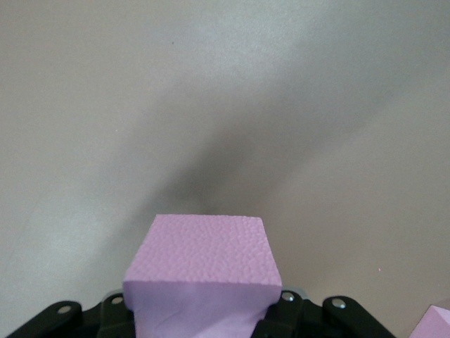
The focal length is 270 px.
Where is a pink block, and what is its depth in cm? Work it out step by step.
Pixel: (202, 277)
Opposite edges: (125, 276), (279, 276)
Size in the image = 279 - 125 = 154 px
Actual size: about 6.0 cm
Distance = focal length * actual size / size in the image = 270 * 6.0 / 154 = 10.5 cm
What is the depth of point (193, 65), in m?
0.254
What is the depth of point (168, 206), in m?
0.295
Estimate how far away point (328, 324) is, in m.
0.101
